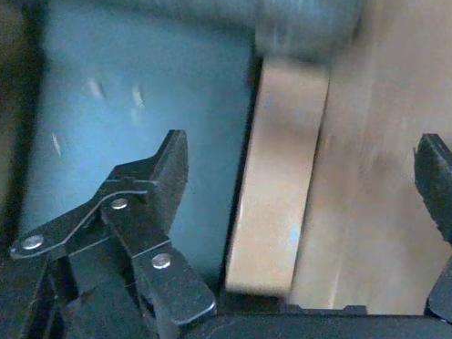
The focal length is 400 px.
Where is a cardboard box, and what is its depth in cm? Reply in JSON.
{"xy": [277, 176], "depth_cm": 31.3}
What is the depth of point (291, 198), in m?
0.316
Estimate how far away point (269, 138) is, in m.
0.310
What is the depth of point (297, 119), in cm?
31.0
